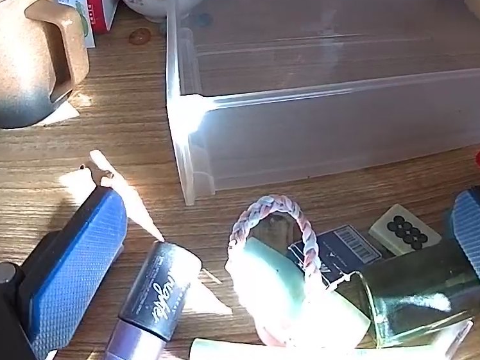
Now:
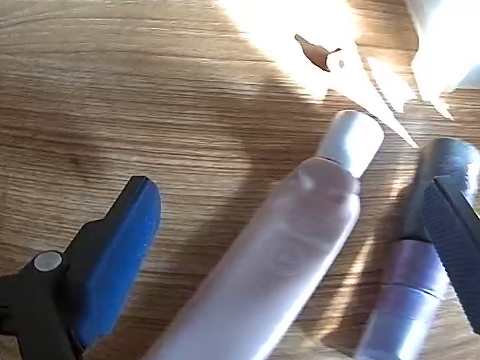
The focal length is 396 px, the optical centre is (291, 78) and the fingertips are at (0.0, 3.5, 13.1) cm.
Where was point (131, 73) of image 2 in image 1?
out of view
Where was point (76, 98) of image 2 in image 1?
out of view
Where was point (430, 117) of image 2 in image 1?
[188, 220]
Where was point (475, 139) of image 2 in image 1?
[220, 236]
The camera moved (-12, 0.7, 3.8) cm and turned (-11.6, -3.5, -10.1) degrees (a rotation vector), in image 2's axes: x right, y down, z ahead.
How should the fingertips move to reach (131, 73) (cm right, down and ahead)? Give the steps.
Match in image 1: out of view, so can't triangulate
Depth by eye ≈ 16.6 cm
Right of the camera ≈ -7.1 cm
Down from the camera ≈ -0.2 cm
From the fingertips = (right, down, depth) - fingertips = (-7.1, -0.2, 16.6) - (0.0, 3.5, 13.1) = (-7.1, -3.7, 3.5) cm
Between the fingers? no
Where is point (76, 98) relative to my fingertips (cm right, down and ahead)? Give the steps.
Match in image 1: out of view, so can't triangulate
Depth by eye ≈ 15.2 cm
Right of the camera ≈ -9.3 cm
Down from the camera ≈ 0.9 cm
From the fingertips = (right, down, depth) - fingertips = (-9.3, 0.9, 15.2) - (0.0, 3.5, 13.1) = (-9.3, -2.6, 2.1) cm
Between the fingers? no
